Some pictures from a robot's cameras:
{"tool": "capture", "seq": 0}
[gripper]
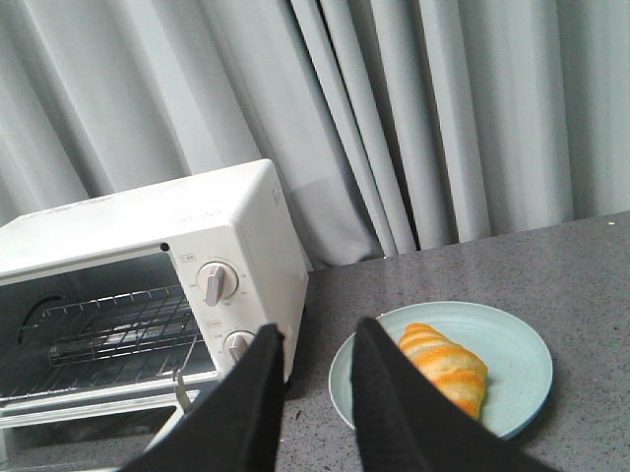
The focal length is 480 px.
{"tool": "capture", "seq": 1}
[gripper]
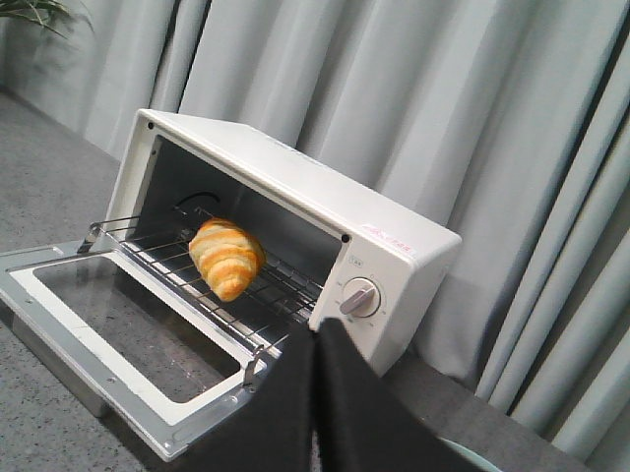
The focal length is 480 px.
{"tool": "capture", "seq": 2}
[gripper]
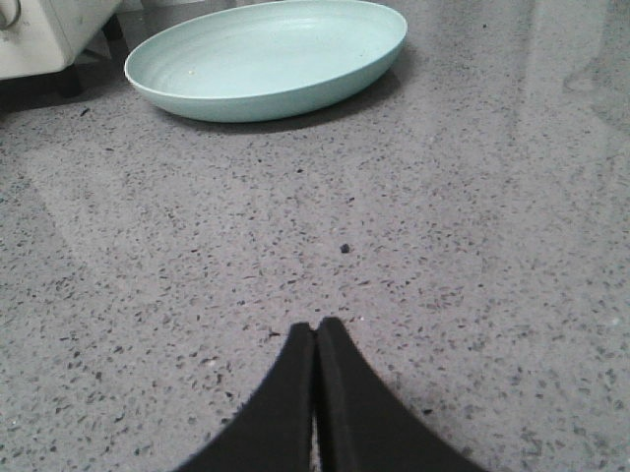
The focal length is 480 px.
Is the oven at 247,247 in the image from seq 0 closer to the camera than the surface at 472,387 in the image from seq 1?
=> yes
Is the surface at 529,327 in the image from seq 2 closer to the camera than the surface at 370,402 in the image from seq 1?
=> no
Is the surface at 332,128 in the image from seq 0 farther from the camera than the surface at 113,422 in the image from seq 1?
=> yes
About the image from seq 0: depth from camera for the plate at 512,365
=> approx. 453mm
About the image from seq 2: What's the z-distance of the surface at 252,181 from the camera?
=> approx. 253mm
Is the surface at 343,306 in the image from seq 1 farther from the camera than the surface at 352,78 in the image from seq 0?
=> no
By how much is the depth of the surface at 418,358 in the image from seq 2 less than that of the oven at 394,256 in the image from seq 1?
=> 273mm
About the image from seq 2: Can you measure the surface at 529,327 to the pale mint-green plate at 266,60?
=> approx. 299mm
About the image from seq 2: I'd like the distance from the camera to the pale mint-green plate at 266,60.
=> approx. 384mm
